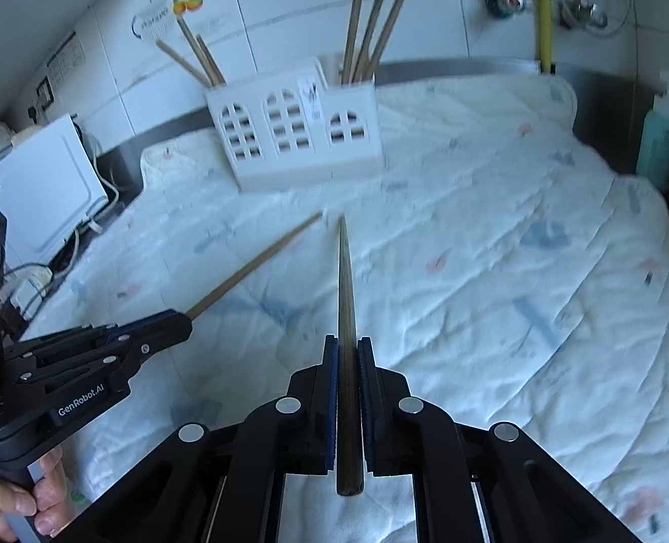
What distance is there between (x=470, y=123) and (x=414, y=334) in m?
0.36

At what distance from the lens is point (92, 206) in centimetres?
52.4

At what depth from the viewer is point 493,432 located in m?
0.06

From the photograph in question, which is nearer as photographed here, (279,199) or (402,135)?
(279,199)

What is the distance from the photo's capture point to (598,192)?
0.22 m

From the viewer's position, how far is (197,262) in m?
0.29

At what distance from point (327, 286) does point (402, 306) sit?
0.187ft

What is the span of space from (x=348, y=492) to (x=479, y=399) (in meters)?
0.09

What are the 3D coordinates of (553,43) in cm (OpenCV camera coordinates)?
(32.2, -33.9, 28.0)

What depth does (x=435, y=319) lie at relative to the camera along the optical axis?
7.02 inches

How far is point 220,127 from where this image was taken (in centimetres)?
32.7

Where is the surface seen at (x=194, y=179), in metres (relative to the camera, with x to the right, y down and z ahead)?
(-0.243, -0.159, 0.486)

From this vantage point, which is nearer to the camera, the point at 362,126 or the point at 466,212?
the point at 466,212

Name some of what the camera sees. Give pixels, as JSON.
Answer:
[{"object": "white appliance", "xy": [41, 187]}]

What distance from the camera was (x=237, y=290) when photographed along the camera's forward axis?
24.1 centimetres

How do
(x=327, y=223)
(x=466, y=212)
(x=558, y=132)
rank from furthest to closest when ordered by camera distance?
(x=558, y=132)
(x=327, y=223)
(x=466, y=212)

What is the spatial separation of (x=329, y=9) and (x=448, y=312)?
0.45 m

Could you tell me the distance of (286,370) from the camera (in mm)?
177
